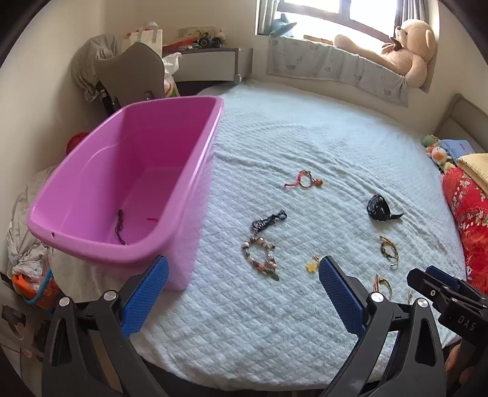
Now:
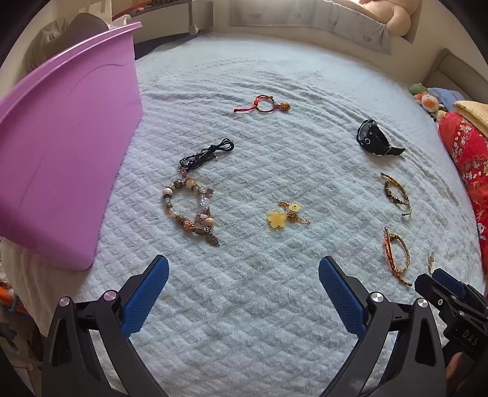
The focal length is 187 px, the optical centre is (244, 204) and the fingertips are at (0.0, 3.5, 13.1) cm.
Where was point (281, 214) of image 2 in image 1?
[314, 264]
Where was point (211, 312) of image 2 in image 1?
[274, 317]
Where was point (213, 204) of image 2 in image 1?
[275, 255]
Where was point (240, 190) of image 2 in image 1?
[291, 247]
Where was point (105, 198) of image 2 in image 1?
[194, 241]
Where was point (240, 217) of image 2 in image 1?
[291, 264]
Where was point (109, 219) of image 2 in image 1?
[200, 257]
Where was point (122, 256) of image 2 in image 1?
[215, 283]
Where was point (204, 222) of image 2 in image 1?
[271, 266]
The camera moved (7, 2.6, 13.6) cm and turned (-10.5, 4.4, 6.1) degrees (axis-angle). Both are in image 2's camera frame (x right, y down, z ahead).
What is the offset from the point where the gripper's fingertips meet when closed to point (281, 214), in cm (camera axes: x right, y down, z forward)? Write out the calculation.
Same point in image 1: (314, 264)
Lens distortion: too large to triangulate
Estimated depth ≈ 19.8 cm
Right of the camera = (x − centre x) × depth ÷ focal length = (281 − 244) × 19.8 ÷ 187 = 3.9 cm
Down from the camera = (y − centre y) × depth ÷ focal length = (214 − 204) × 19.8 ÷ 187 = 1.1 cm
Offset = (right, down, depth) − fingertips = (3.9, 1.1, 19.8) − (0.0, 3.5, 13.1) = (3.9, -2.4, 6.7) cm
Between the fingers? no
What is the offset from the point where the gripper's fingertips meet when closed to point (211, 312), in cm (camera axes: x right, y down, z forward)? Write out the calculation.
Same point in image 1: (274, 317)
Lens distortion: too large to triangulate
Estimated depth ≈ 14.4 cm
Right of the camera ≈ -2.9 cm
Down from the camera ≈ 9.5 cm
Offset = (right, down, depth) − fingertips = (-2.9, 9.5, 14.4) − (0.0, 3.5, 13.1) = (-2.9, 6.0, 1.3) cm
Between the fingers? no
